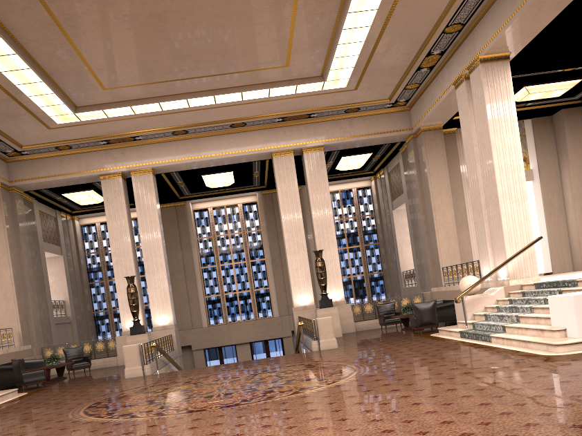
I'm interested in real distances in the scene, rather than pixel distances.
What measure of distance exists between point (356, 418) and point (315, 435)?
0.72 meters

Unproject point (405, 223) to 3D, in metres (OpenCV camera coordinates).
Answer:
(4.79, 0.25, 25.76)

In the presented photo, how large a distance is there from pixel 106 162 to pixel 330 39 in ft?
29.4

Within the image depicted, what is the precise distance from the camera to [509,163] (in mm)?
14644

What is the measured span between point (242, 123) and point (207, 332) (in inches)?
400

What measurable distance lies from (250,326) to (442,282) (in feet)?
31.6

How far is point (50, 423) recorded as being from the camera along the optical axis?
8.79m

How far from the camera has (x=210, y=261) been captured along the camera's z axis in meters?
27.7

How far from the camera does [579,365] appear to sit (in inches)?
303

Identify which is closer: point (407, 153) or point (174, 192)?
point (407, 153)

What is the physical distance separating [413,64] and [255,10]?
18.8 ft

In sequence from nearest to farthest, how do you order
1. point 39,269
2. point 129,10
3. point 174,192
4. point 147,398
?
1. point 147,398
2. point 129,10
3. point 39,269
4. point 174,192

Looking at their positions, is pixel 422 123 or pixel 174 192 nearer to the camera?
pixel 422 123

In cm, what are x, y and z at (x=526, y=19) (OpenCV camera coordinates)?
(481, -399, 1324)

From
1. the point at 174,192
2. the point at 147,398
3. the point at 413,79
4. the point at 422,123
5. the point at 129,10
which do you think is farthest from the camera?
the point at 174,192

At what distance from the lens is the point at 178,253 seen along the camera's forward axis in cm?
2697

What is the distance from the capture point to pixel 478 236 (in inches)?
628

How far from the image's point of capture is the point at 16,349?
1832cm

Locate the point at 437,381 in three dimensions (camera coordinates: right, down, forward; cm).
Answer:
(195, 217, 796)

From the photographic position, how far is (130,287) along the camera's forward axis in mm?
18685

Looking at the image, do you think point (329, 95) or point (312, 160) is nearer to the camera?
point (329, 95)

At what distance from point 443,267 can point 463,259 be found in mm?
1201

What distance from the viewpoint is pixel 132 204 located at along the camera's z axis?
26.9 meters
